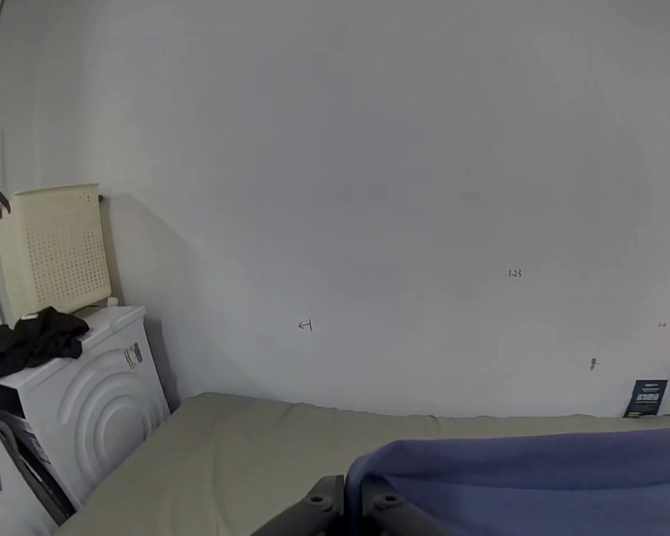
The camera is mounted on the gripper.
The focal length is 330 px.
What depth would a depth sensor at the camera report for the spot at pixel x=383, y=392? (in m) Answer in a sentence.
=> It's 1.053 metres away.
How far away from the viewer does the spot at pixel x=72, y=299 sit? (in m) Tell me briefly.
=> Around 0.958 metres.
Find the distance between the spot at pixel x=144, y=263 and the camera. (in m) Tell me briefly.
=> Around 1.185 metres.
